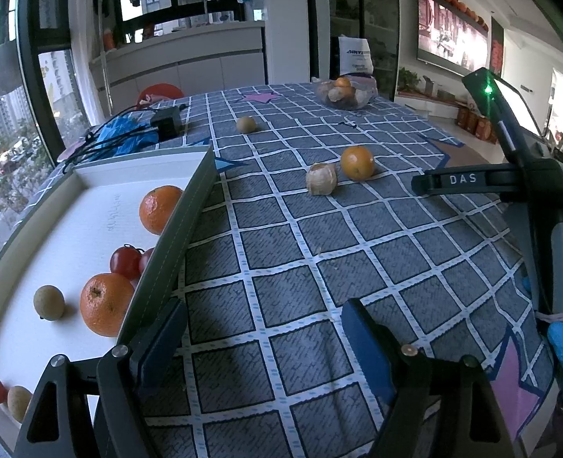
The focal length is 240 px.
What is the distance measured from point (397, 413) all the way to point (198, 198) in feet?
0.604

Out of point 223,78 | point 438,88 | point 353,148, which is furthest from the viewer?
point 438,88

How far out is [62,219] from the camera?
189 millimetres

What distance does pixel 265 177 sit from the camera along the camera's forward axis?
22.8 cm

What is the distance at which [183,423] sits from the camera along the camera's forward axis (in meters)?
0.080

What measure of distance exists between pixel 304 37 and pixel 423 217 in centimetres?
157.8

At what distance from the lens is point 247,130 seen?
311 mm

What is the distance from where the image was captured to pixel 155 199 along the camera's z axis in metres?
0.152

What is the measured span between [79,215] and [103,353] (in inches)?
6.92

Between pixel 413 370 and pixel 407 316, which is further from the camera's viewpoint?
pixel 407 316

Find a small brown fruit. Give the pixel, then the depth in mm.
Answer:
(246, 124), 306 mm

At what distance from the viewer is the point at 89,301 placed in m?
0.093

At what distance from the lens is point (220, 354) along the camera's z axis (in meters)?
0.109

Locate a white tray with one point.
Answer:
(55, 254)

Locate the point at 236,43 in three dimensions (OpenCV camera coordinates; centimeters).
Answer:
(-25.9, -120.3, 118.1)

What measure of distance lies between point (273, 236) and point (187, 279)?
2.61 inches

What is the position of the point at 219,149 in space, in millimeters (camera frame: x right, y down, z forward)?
(-76, -100, 280)

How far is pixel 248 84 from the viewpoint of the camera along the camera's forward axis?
1.398 m

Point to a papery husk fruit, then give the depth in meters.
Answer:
(321, 179), 0.194 meters

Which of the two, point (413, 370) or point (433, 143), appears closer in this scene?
point (413, 370)
